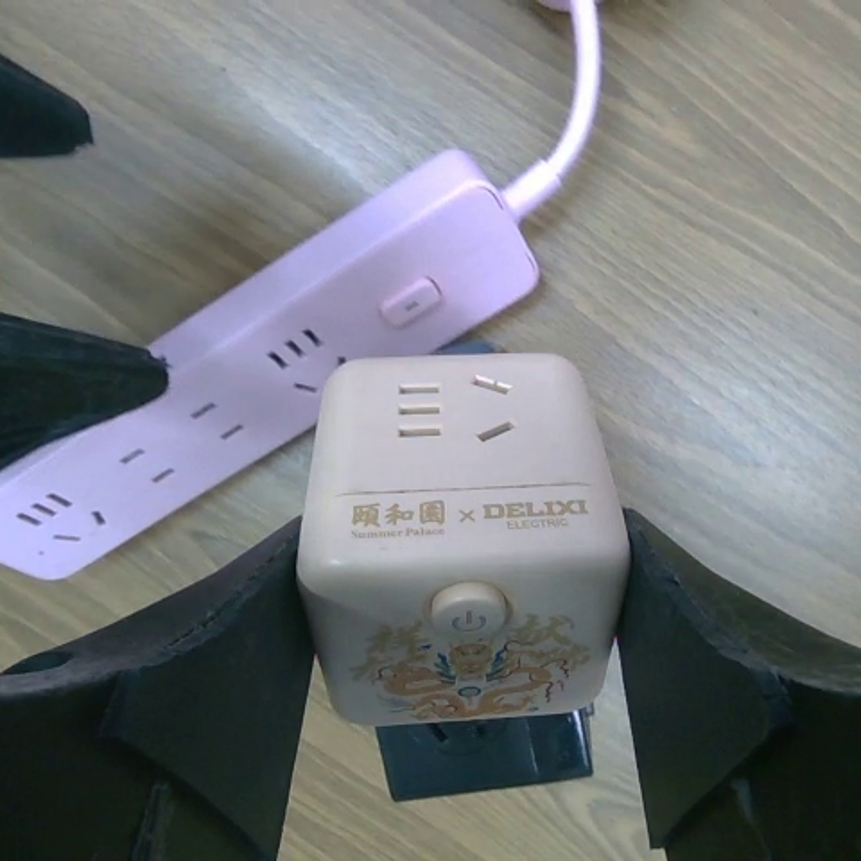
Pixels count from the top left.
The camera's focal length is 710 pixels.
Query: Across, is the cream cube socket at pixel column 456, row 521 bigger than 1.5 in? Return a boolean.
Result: true
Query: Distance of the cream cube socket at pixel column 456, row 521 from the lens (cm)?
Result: 12
